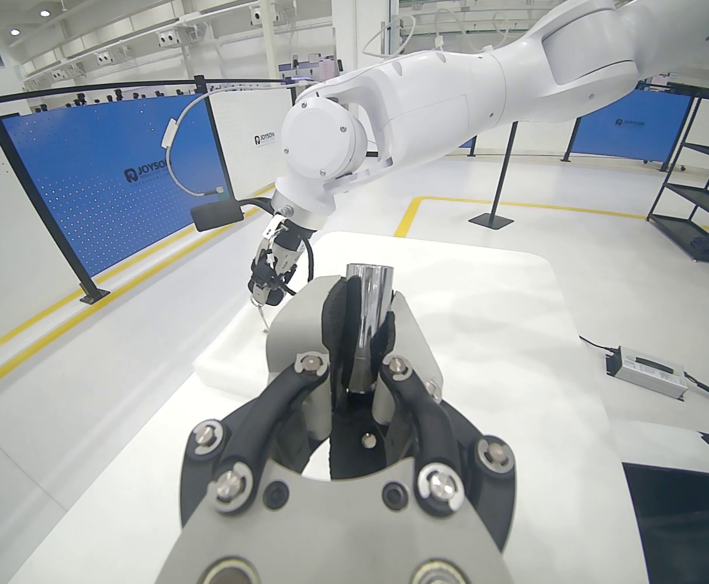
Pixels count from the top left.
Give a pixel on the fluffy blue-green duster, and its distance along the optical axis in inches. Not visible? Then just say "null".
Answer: null
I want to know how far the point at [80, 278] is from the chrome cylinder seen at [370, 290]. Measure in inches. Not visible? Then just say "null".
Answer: 91.5
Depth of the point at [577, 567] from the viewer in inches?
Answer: 9.4
